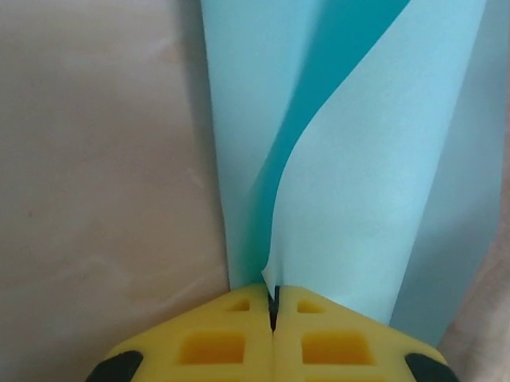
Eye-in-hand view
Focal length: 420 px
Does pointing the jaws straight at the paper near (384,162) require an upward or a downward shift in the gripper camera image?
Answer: Should be up.
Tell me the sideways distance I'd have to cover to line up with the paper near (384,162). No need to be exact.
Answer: Best guess: 25 millimetres right.
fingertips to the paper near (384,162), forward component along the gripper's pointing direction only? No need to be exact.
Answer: The paper near (384,162): 14 millimetres.
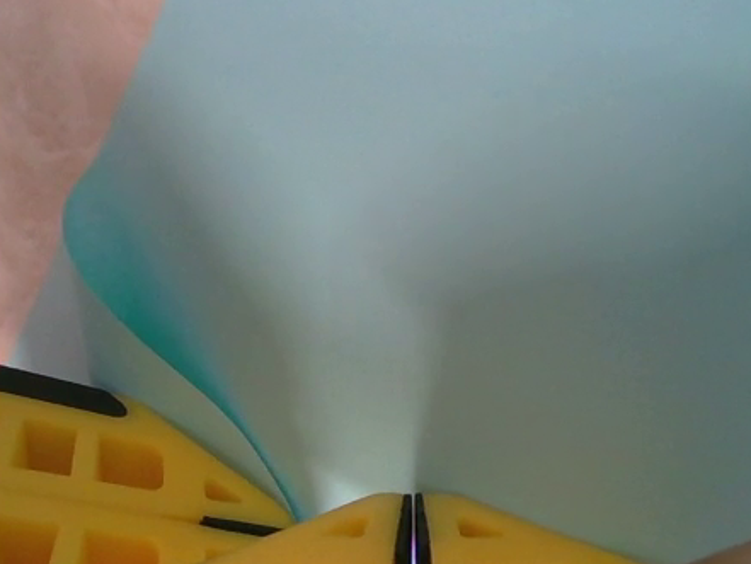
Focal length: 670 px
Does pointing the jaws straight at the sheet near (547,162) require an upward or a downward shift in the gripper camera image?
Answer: Should be up.
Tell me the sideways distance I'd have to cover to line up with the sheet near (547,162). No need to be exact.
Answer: Best guess: 14 millimetres right.
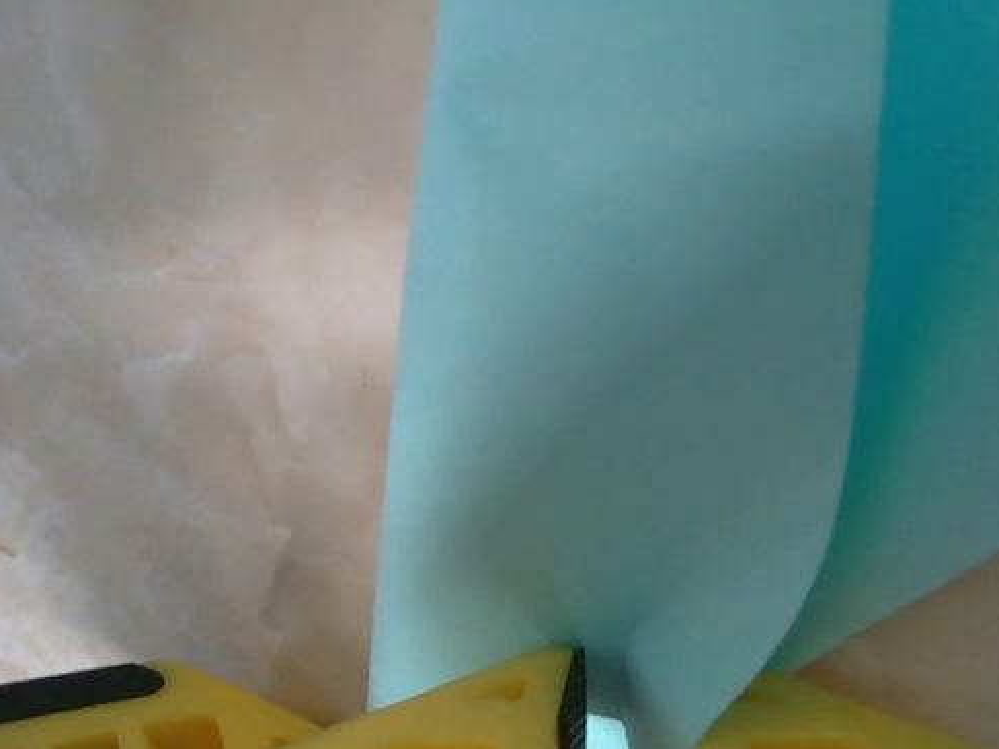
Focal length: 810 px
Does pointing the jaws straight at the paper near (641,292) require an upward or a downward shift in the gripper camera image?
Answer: Should be up.
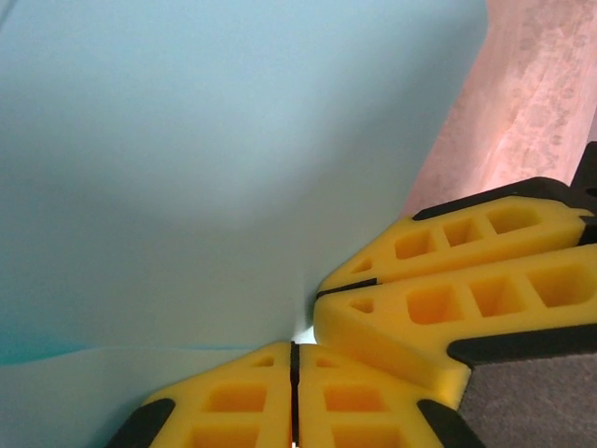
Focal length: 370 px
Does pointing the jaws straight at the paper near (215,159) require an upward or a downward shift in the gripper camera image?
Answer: Should be up.
